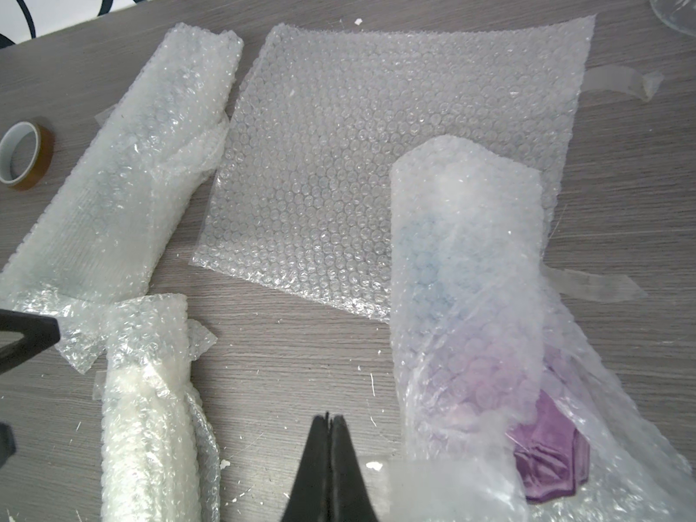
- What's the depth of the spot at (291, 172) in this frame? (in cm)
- 28.4 centimeters.
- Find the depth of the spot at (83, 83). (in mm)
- 401 millimeters.
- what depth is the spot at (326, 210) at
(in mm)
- 268 millimeters.
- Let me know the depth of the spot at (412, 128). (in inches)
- 10.3 inches.
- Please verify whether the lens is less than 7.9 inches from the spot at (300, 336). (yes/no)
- No.
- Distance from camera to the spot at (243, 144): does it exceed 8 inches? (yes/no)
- Yes.
